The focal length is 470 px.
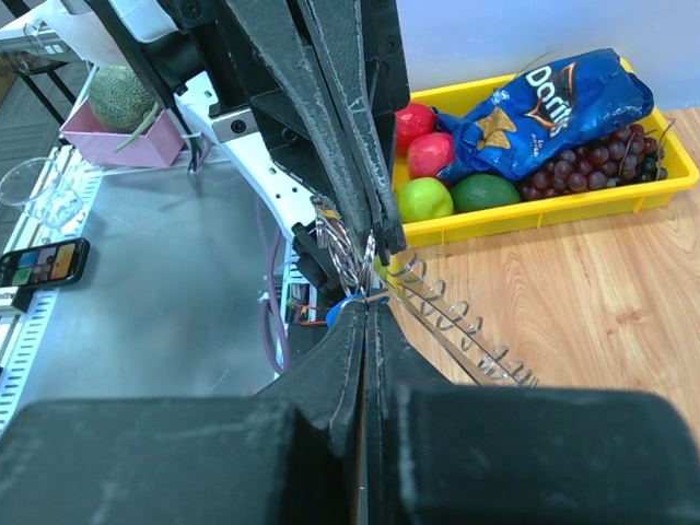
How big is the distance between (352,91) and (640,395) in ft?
0.360

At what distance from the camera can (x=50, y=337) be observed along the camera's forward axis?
649 mm

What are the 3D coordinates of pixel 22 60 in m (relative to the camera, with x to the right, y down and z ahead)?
(-0.920, -0.568, 1.336)

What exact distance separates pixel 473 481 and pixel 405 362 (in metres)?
0.065

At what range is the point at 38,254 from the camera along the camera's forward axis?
2.344ft

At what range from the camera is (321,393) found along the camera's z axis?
8.0 cm

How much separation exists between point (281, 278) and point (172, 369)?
0.577 ft

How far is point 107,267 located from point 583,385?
0.650m

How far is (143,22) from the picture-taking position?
0.429 meters

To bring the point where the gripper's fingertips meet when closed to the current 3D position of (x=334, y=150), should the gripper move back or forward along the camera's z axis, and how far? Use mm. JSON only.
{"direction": "back", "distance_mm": 24}

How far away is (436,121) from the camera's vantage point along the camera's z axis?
653 millimetres

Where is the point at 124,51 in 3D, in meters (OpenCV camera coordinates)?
(-0.225, -0.210, 0.471)

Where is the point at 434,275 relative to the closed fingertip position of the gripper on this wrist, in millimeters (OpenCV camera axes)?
(109, -1, 446)

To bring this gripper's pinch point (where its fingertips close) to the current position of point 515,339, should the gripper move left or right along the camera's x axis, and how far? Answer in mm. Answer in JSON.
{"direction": "right", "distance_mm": 191}

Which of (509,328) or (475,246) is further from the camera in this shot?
(475,246)

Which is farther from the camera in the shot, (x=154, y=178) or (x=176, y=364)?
(x=154, y=178)

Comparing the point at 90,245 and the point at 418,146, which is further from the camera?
the point at 90,245

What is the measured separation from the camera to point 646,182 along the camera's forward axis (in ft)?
1.843

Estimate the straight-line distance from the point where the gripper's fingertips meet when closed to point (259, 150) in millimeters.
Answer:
366

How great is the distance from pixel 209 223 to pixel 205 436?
706 mm

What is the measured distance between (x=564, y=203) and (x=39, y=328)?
2.330 ft

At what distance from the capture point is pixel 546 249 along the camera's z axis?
1.918ft

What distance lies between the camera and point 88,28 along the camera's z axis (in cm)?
75.8

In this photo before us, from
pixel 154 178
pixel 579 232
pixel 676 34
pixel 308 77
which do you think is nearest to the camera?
pixel 308 77

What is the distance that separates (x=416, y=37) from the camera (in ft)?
2.131

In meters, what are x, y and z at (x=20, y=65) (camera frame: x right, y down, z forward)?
(-0.953, -0.572, 1.375)

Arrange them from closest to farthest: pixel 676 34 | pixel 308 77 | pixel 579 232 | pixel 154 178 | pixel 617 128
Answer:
1. pixel 308 77
2. pixel 617 128
3. pixel 579 232
4. pixel 676 34
5. pixel 154 178
